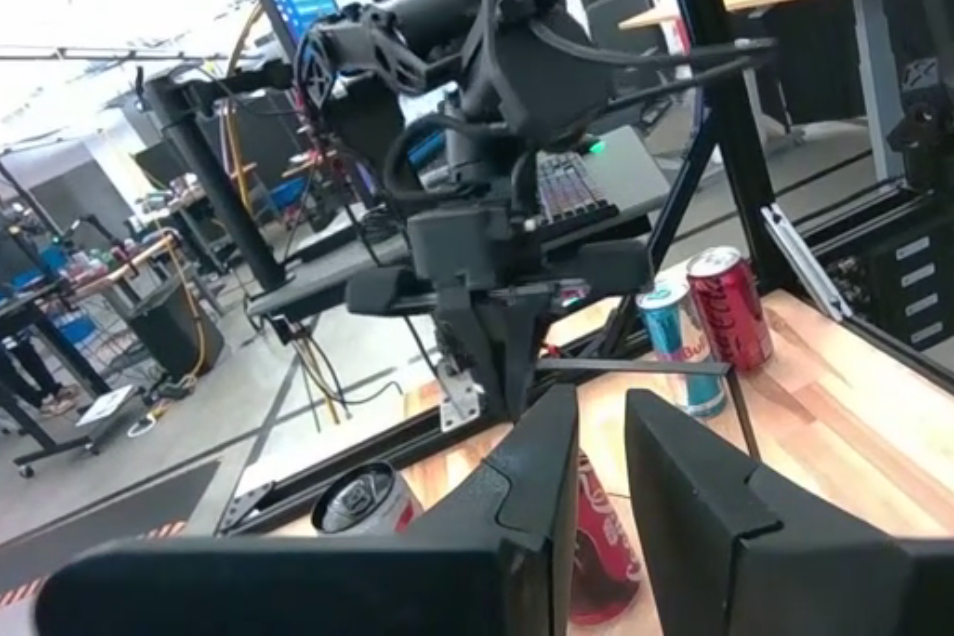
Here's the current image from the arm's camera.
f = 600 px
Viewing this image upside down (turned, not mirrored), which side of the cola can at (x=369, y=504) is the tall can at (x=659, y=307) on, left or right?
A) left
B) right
A
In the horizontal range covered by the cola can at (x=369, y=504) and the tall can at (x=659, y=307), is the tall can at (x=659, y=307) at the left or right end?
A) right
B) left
A
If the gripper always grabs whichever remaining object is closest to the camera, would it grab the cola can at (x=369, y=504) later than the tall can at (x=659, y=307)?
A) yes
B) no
B
